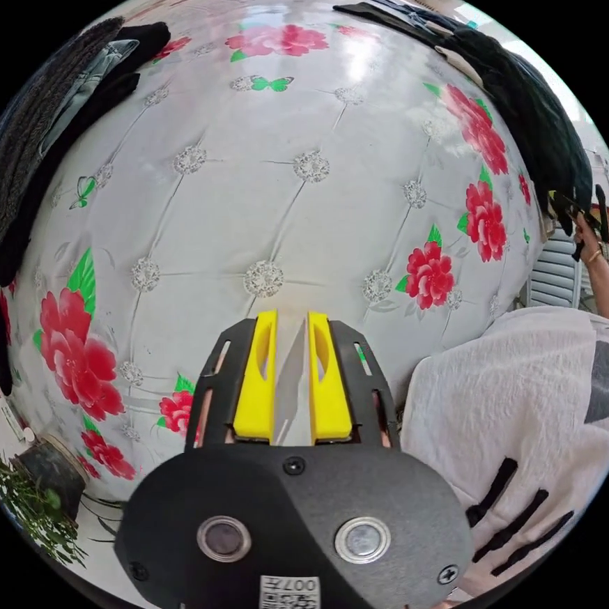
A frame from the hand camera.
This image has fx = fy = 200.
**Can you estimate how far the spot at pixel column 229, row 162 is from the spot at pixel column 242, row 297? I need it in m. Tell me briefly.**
That's roughly 0.138m.

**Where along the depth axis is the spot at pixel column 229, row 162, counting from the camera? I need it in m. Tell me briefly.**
It's about 0.157m away.

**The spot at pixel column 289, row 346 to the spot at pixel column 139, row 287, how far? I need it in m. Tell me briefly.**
The distance is about 0.173m.

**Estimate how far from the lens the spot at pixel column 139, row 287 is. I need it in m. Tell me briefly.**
It's roughly 0.159m from the lens.

